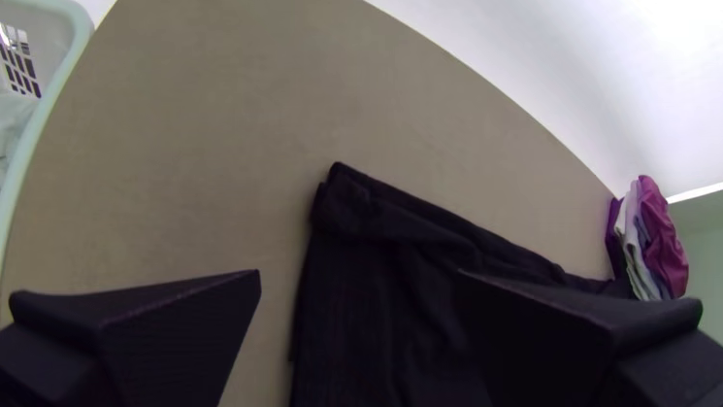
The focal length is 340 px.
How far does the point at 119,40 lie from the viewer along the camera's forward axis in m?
0.17

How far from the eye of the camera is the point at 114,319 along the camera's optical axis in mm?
40

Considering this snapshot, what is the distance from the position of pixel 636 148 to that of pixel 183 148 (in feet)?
2.85

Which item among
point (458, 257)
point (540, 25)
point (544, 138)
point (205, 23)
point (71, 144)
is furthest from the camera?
point (544, 138)

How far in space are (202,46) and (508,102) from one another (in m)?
0.40

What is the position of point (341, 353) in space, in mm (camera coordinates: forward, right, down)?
(219, -14, 105)

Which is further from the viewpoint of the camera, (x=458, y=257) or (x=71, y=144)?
(x=458, y=257)

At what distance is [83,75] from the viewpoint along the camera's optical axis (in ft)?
0.52

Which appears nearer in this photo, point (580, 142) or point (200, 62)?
point (200, 62)

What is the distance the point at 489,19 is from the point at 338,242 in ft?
1.14

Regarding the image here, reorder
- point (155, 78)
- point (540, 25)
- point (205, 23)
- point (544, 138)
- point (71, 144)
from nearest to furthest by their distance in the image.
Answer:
point (71, 144) → point (155, 78) → point (205, 23) → point (540, 25) → point (544, 138)

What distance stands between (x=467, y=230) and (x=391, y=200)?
9.0cm

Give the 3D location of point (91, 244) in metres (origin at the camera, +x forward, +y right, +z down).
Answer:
(0.152, -0.162, 0.026)

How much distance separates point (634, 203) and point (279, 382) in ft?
2.42

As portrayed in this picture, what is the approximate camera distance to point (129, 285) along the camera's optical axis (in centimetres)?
16.2

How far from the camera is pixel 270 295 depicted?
210 mm

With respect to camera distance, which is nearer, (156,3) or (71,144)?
(71,144)

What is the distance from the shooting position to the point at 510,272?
13.14 inches

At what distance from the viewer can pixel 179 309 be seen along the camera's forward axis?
0.06m

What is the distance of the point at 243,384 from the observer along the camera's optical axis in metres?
0.19

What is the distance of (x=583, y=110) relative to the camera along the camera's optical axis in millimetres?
502

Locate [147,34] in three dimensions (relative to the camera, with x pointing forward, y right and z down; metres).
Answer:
(0.188, -0.159, -0.125)

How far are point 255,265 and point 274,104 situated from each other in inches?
4.65
